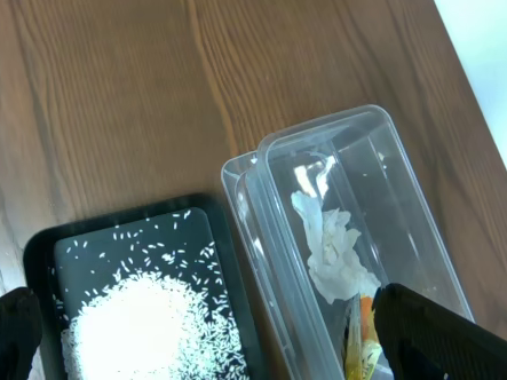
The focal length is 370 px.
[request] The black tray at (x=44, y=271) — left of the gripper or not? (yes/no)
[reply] Yes
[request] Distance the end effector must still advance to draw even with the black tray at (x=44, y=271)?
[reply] 0.210 meters
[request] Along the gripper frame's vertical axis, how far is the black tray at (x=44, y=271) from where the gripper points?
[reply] Down by 0.171 meters
